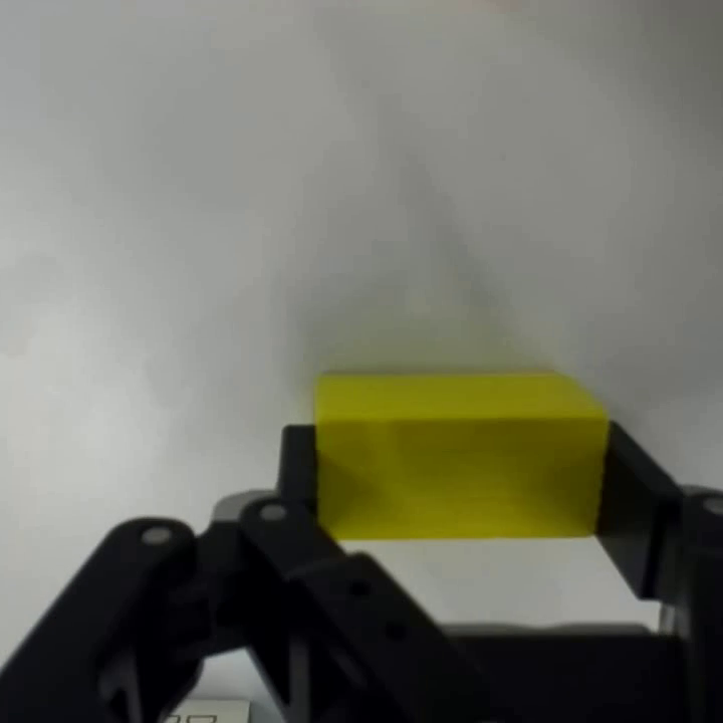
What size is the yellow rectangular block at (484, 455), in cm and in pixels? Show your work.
Physical span: about 5.8 cm
Opposite edges: (319, 457), (604, 454)
Apparent span = sqrt((604 - 319)^2 + (457 - 454)^2) = 285 px
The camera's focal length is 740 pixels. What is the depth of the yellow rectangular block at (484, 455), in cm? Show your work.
Depth = focal length * physical span / apparent span = 740 * 5.8 / 285 = 15.1 cm
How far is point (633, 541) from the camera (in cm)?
13.9
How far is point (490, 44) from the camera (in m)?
0.15
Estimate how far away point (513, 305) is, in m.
0.17
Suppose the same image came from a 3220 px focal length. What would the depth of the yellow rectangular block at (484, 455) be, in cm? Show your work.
Depth = focal length * physical span / apparent span = 3220 * 5.8 / 285 = 65.5 cm
